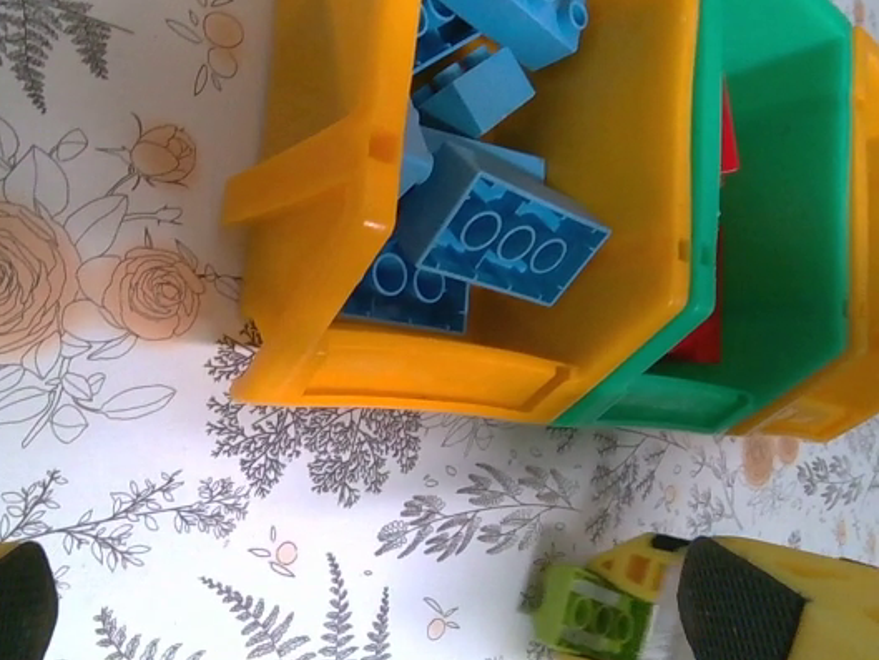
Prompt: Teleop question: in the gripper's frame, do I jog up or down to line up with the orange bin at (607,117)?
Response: Up

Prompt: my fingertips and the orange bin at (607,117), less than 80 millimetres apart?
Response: No

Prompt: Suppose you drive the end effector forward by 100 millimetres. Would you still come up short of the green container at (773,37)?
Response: Yes

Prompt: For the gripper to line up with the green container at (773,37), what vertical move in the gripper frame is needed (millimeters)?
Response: 66 millimetres up

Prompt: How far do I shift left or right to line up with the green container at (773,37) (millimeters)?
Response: 176 millimetres to the right

